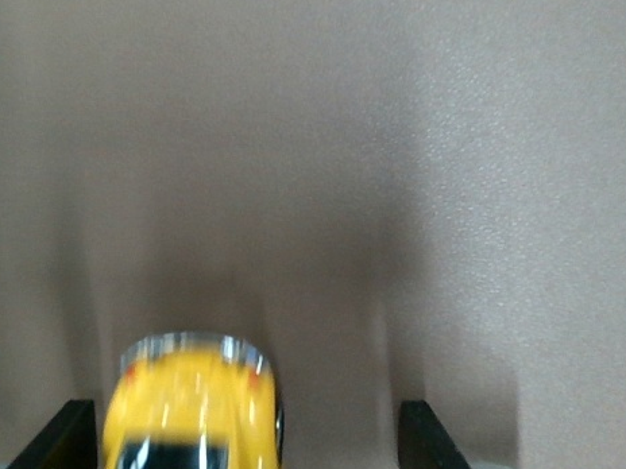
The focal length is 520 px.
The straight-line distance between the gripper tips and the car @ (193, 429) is 1.9 in.
